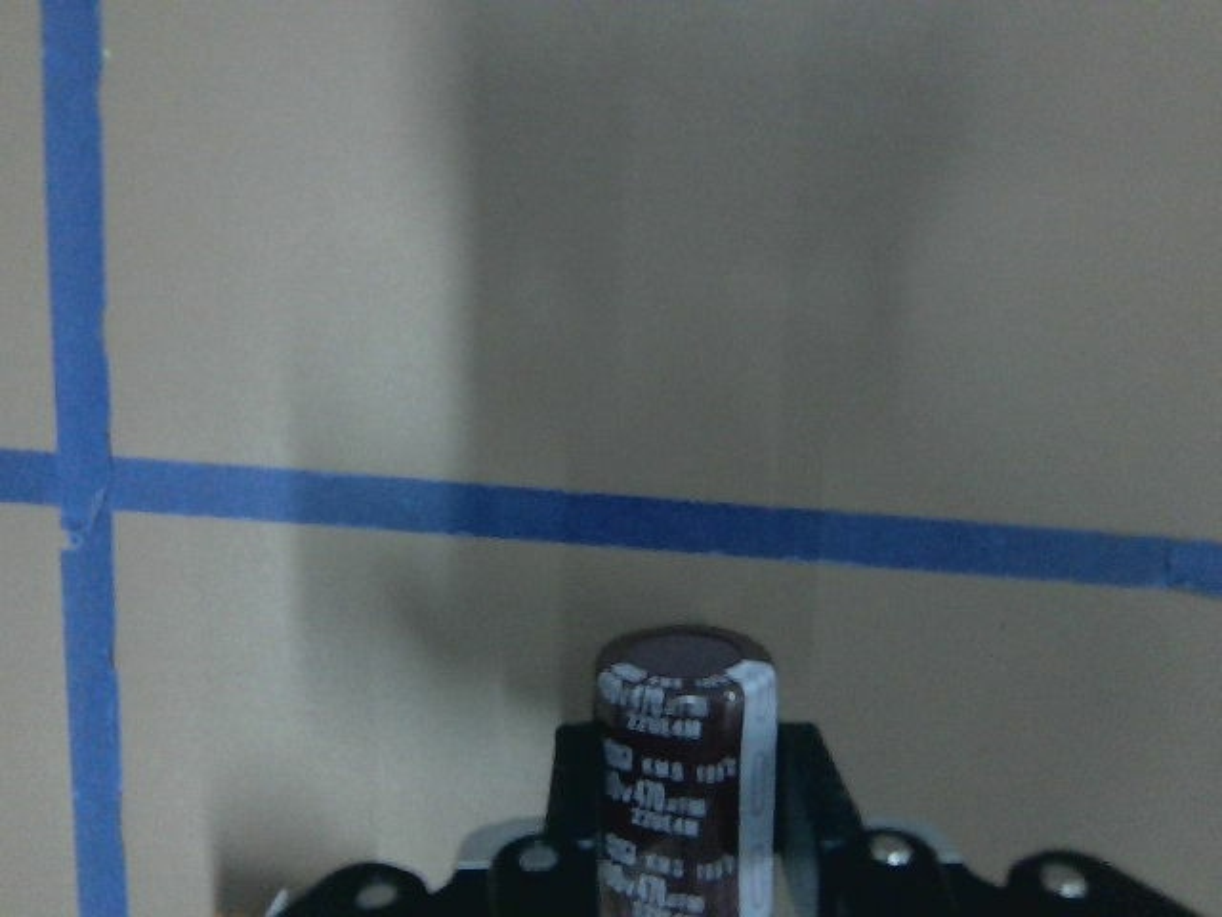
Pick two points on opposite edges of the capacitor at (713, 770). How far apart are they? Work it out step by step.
Physical span ≈ 2.8 cm
Endpoints: (604, 770), (774, 770)
Span in pixels = 774 - 604 = 170 px
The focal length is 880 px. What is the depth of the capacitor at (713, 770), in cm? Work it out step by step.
Distance from the camera = focal length · physical span / span in pixels = 880 · 2.8 / 170 = 14.5 cm
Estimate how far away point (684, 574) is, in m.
0.16
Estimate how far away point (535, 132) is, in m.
0.15
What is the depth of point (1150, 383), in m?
0.15
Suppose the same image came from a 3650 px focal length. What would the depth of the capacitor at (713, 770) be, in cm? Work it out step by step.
Distance from the camera = focal length · physical span / span in pixels = 3650 · 2.8 / 170 = 60.1 cm
